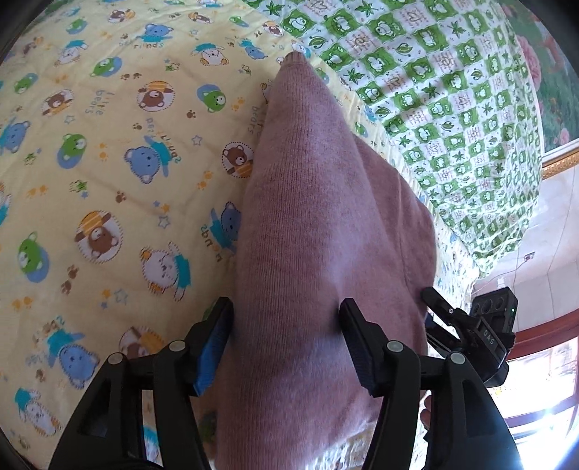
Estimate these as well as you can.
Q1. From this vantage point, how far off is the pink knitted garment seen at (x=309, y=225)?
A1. Approx. 119 mm

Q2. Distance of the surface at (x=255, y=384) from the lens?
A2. Approx. 92 mm

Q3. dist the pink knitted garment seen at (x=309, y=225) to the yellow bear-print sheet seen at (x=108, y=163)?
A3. Approx. 141 mm

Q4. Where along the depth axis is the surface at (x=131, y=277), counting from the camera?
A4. Approx. 111 mm

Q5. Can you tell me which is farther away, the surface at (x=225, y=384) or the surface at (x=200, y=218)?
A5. The surface at (x=200, y=218)

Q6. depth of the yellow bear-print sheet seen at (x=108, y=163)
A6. Approx. 110 mm

